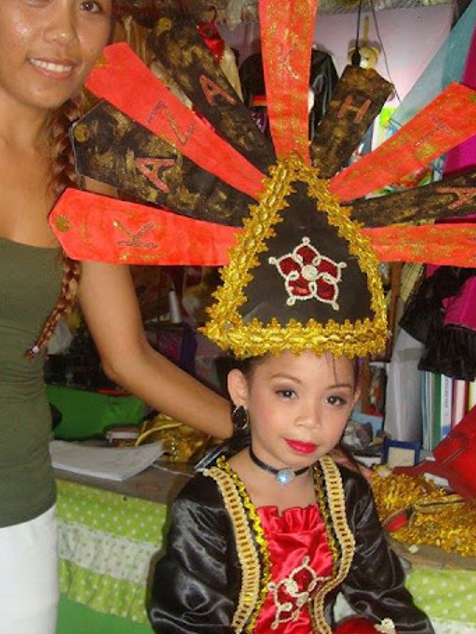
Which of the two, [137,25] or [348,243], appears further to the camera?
[137,25]

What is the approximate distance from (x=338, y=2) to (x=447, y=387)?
1.87 meters

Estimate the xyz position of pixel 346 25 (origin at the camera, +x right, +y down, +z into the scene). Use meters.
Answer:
(0.53, -1.43, 3.82)

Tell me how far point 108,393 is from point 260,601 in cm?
145

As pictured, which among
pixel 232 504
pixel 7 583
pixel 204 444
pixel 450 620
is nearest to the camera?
pixel 7 583

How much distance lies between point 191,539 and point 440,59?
1.67 metres

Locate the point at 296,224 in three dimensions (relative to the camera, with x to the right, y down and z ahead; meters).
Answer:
(0.09, -0.14, 1.19)

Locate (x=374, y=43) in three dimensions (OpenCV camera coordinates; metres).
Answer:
(0.65, -1.30, 3.73)

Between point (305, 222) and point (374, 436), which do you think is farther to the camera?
point (374, 436)

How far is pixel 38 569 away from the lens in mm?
1149

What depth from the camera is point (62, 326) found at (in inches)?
126

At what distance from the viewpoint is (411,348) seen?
2510mm

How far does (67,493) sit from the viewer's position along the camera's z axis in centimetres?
199

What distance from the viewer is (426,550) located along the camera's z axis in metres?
1.65

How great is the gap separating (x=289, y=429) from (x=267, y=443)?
6 centimetres

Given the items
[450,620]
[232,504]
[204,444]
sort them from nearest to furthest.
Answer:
[232,504] → [450,620] → [204,444]

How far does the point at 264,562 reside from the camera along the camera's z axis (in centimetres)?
130

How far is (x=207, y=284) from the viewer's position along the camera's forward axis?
3203mm

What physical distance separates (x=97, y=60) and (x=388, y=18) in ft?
9.68

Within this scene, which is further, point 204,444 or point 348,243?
point 204,444

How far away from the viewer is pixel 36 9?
1.05 meters

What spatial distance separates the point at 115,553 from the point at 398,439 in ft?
3.27

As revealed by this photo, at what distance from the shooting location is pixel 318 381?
1221 mm
